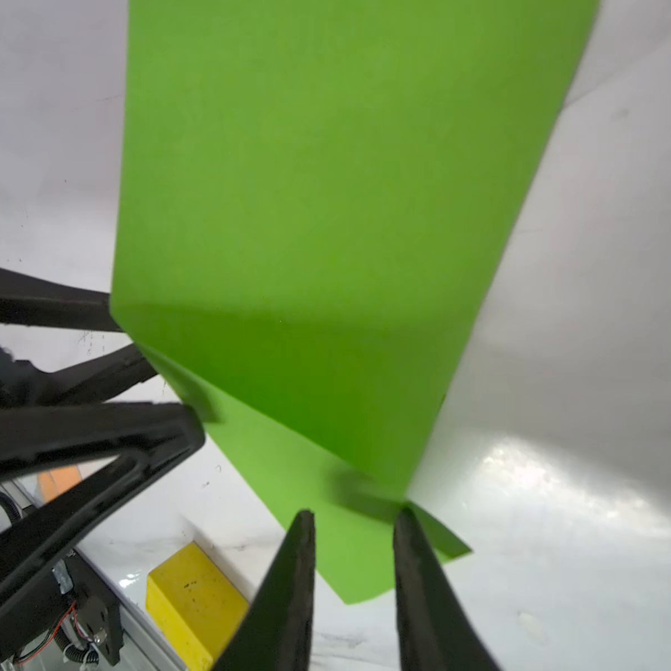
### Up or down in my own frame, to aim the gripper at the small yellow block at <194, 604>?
down

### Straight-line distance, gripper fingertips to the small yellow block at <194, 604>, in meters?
0.170

